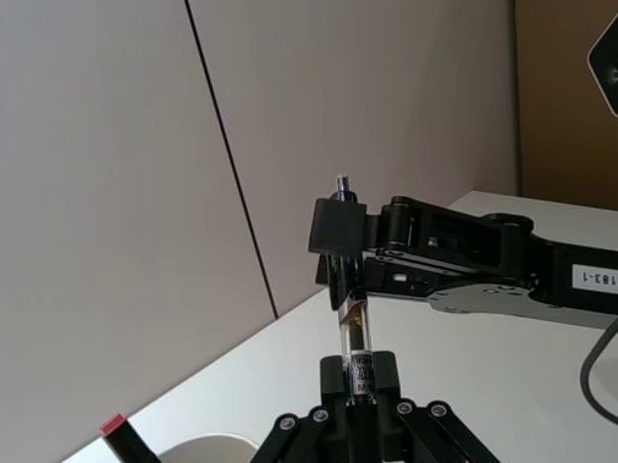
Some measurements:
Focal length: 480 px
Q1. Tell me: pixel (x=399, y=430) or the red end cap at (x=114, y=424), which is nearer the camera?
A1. Pixel (x=399, y=430)

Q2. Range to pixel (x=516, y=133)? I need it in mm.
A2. 836 millimeters

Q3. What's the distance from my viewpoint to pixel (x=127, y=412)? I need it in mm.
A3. 489 millimeters

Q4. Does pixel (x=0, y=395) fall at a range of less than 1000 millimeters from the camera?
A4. Yes

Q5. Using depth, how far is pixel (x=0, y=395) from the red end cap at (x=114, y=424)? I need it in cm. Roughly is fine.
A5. 21 centimeters

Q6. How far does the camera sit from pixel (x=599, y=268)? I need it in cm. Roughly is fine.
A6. 18 centimeters

